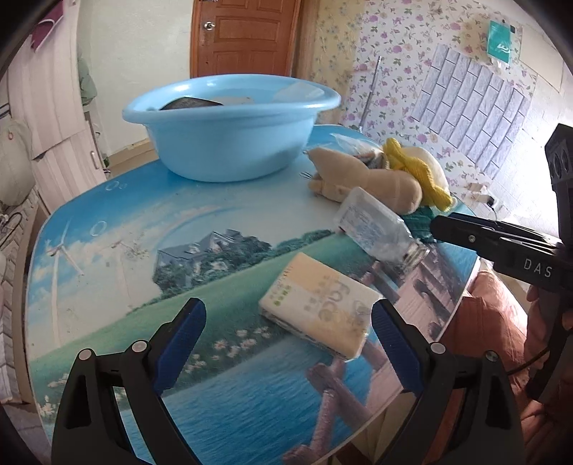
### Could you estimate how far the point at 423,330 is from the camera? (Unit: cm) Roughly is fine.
Approx. 13 centimetres

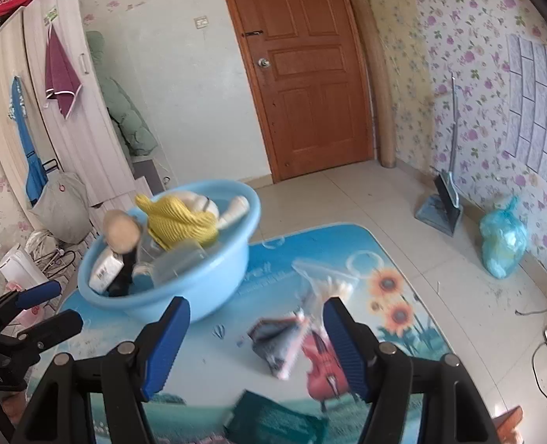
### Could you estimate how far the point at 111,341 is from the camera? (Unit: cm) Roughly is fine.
Approx. 24 centimetres

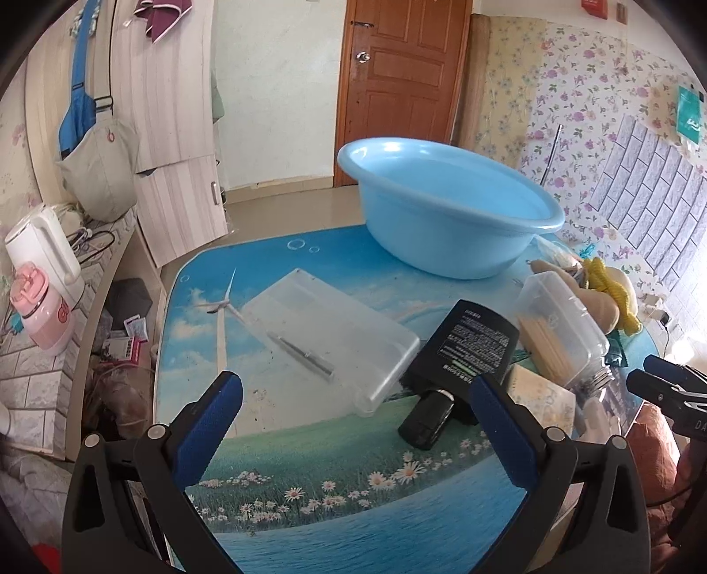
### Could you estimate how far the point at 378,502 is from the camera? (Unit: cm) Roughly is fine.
Approx. 12 centimetres

